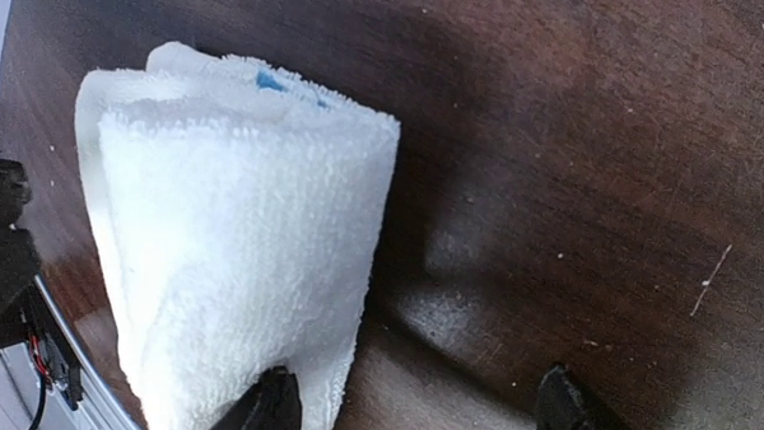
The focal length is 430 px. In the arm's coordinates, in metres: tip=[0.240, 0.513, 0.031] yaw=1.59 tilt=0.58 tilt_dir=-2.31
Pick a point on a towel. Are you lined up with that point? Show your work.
Towel: pixel (234, 178)
Going straight down, the gripper lands at: (440, 363)
Offset right in the image ~ -0.015 m
Offset up in the image ~ 0.052 m
Image right, in the arm's axes = (cos(yaw), sin(yaw)) = (cos(1.59), sin(1.59)) = (-0.019, 1.000)
Image up, in the arm's axes = (-sin(yaw), cos(yaw)) = (-1.000, -0.019)
Move = offset right * image right + offset up * image up = -0.015 * (-0.019, 1.000) + 0.052 * (-1.000, -0.019) = (-0.052, -0.016) m
New position = tip + move = (0.240, 0.513) + (-0.052, -0.016) = (0.188, 0.497) m
Length of the move = sqrt((-0.052)**2 + (-0.016)**2) = 0.054 m
Lined up (within 0.02 m)? 0.054 >= 0.02, so no
